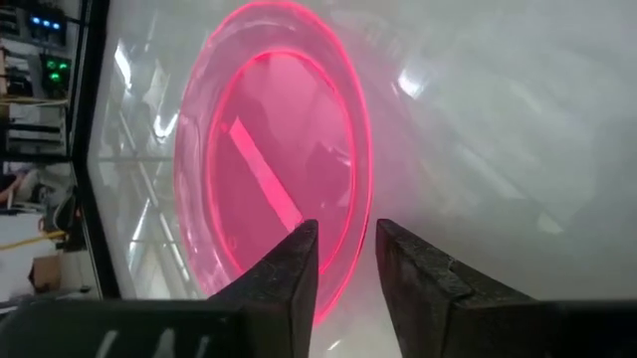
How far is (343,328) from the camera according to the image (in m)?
0.13

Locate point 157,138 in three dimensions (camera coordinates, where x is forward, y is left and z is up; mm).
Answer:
(274, 139, 37)

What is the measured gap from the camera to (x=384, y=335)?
11.2 cm

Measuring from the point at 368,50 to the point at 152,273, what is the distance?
0.27m

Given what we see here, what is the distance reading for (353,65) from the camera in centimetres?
12.1

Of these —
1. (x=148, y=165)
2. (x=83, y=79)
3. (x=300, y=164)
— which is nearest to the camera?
(x=300, y=164)

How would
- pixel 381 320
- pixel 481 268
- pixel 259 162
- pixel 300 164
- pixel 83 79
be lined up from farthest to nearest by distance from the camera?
pixel 83 79 → pixel 259 162 → pixel 300 164 → pixel 381 320 → pixel 481 268

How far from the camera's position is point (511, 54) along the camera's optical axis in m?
0.08

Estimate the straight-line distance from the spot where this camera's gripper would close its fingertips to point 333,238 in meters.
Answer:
0.02

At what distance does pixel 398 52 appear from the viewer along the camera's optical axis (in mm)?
107

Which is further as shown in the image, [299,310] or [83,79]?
[83,79]

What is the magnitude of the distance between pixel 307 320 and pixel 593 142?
77 mm

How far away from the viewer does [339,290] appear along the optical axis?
127 millimetres

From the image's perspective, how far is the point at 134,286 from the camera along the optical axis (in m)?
0.33

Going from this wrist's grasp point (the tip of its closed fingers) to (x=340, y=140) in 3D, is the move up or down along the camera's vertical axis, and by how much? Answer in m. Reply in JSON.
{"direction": "up", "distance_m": 0.035}

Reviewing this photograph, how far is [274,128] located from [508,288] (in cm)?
12.4

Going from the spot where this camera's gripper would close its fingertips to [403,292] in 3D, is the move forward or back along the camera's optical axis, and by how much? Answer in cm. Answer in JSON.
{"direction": "back", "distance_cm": 2.8}

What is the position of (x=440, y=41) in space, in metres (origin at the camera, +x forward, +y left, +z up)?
(0.097, -0.036, 0.042)

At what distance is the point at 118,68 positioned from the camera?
350 millimetres

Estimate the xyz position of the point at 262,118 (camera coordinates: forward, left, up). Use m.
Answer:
(0.167, 0.031, 0.033)

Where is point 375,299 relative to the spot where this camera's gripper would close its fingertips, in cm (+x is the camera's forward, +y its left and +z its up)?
(0.5, -0.9, -2.3)

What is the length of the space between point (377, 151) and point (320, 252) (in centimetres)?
5.1

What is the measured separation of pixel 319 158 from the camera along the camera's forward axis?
0.451 feet

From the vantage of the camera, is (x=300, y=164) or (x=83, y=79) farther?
(x=83, y=79)

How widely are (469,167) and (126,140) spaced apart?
1.139 ft

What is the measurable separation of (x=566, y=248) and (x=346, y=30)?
100mm

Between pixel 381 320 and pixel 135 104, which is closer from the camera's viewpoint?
pixel 381 320
